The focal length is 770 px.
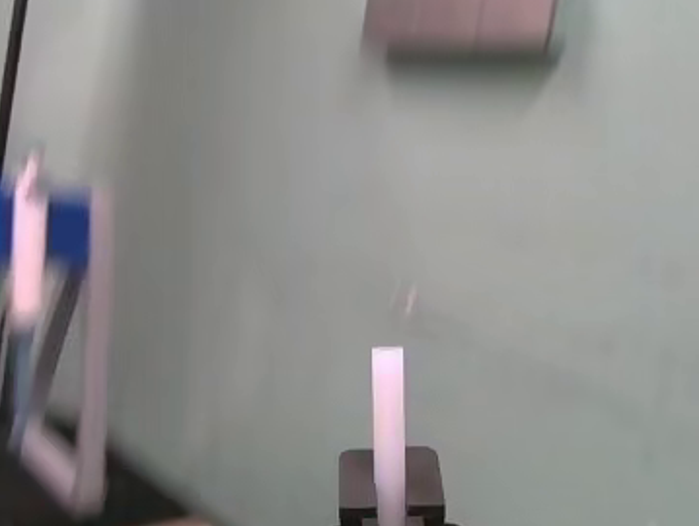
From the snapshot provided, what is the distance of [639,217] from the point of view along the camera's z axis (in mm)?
714

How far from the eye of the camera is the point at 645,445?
0.71 m

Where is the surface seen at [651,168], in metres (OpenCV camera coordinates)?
(0.278, -0.088, 0.704)

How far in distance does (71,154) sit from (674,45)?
4.091ft

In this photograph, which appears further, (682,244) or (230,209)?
(230,209)

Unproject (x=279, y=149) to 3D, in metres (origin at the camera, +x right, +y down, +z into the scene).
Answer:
(-0.100, -0.164, 1.085)

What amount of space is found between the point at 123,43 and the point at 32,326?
0.93 meters

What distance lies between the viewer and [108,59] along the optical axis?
1465 millimetres

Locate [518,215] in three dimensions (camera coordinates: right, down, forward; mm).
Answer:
(177, -51, 805)

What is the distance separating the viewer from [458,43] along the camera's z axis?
82.0 centimetres

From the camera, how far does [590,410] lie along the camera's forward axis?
2.453ft

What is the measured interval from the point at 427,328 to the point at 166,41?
2.448ft

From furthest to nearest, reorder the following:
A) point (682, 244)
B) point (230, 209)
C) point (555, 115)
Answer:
point (230, 209) > point (555, 115) > point (682, 244)

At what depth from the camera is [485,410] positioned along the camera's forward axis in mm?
835

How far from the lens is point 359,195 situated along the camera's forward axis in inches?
38.23

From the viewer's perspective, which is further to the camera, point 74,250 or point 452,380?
point 452,380

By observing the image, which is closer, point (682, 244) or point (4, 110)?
point (682, 244)

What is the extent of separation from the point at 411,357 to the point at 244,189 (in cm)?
39.6

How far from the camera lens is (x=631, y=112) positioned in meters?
0.72

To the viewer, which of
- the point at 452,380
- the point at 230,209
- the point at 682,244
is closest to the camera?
the point at 682,244

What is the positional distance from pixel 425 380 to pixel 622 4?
454 millimetres

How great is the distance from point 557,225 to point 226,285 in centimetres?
56.7

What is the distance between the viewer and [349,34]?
3.245ft
